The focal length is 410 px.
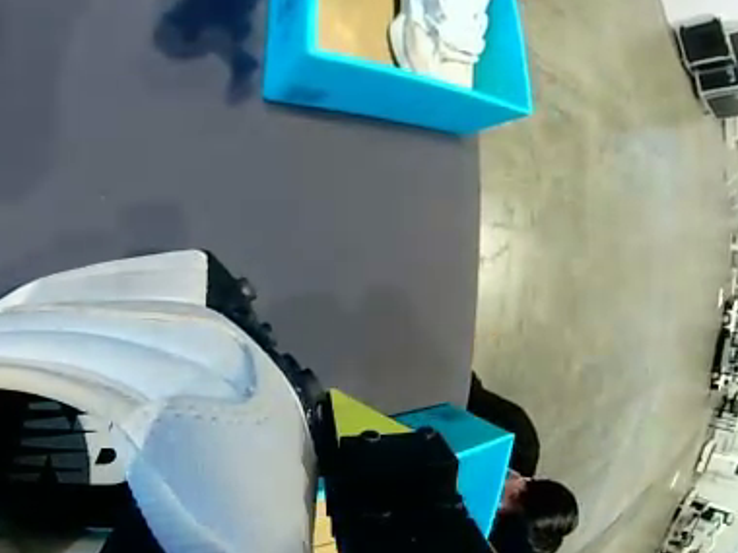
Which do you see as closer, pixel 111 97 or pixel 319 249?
pixel 111 97

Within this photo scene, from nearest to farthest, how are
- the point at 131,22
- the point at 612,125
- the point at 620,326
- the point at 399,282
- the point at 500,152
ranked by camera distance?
the point at 131,22 → the point at 399,282 → the point at 500,152 → the point at 612,125 → the point at 620,326

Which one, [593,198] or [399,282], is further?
[593,198]

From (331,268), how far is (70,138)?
13.37 inches

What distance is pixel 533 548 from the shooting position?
2.087ft

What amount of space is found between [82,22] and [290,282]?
40.4cm

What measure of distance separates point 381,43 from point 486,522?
2.276 ft

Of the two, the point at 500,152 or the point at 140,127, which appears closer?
the point at 140,127

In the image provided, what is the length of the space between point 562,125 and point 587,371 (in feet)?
4.79

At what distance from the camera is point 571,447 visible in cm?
232.3

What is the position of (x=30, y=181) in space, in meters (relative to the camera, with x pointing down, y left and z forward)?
(-0.095, 0.351, 0.311)

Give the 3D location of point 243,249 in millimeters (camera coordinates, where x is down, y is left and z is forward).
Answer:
(-30, 139, 439)

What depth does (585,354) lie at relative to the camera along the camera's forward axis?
222.3 cm

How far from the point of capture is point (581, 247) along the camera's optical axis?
6.839 feet

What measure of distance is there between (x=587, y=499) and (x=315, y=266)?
11.407 ft

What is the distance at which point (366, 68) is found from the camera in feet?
1.12

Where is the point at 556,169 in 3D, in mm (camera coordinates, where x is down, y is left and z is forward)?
(-524, -993, 1923)

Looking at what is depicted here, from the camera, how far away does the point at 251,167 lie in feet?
1.42

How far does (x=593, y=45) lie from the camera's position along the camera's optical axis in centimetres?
216.9

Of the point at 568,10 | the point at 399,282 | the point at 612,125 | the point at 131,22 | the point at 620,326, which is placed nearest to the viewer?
the point at 131,22

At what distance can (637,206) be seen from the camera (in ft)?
8.15

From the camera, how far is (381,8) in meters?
0.49

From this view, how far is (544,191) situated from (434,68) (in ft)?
5.33
